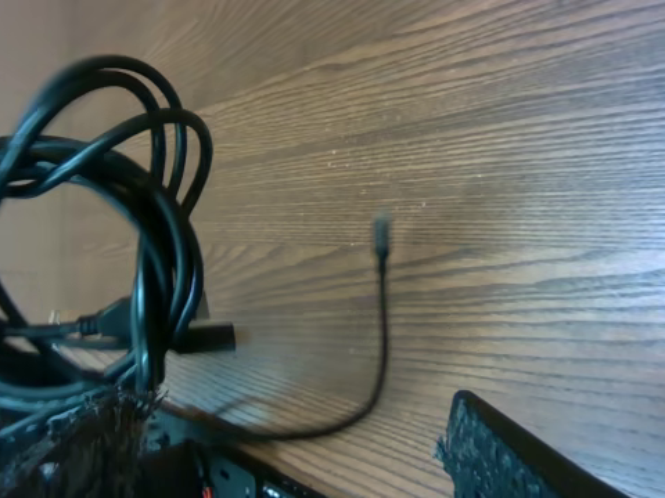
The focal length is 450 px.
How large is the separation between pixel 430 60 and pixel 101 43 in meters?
0.687

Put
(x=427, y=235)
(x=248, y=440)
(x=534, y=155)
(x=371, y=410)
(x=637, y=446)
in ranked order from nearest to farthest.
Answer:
(x=637, y=446)
(x=534, y=155)
(x=427, y=235)
(x=371, y=410)
(x=248, y=440)

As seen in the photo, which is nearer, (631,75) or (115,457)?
(115,457)

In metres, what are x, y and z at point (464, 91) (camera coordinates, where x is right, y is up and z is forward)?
(0.087, 0.104, 0.303)

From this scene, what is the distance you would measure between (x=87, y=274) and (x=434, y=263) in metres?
0.659

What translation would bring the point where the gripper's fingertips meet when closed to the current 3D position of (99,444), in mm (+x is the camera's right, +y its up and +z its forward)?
(-31, 3, -25)

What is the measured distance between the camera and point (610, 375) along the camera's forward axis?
0.243 m

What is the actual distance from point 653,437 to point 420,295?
0.143 meters

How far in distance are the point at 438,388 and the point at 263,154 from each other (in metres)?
0.268

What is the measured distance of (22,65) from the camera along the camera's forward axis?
0.807m

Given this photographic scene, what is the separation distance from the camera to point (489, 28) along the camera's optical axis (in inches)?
11.54

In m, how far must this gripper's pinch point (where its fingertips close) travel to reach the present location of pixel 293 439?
0.331

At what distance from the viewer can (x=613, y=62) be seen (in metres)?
0.248

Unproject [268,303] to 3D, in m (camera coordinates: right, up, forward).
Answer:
(-0.062, -0.052, 0.425)

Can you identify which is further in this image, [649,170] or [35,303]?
[35,303]

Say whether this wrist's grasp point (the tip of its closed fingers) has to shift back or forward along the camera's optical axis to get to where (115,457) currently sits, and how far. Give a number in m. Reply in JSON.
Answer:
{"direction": "back", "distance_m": 0.018}

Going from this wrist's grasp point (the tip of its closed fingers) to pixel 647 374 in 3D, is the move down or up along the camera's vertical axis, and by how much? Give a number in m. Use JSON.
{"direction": "down", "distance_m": 0.028}

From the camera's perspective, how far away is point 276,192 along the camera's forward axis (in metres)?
0.425

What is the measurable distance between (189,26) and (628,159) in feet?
1.677

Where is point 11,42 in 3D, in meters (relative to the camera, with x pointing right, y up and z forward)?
(-0.601, 0.389, 0.792)

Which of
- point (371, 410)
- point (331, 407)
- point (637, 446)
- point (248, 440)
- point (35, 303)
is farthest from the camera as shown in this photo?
point (35, 303)

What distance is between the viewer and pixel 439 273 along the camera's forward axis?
0.309 meters

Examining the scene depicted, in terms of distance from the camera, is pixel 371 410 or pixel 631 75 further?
pixel 371 410

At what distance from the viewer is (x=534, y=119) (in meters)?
0.274

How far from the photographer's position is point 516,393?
0.273 metres

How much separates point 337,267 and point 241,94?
227 mm

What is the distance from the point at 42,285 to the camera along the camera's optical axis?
2.740 ft
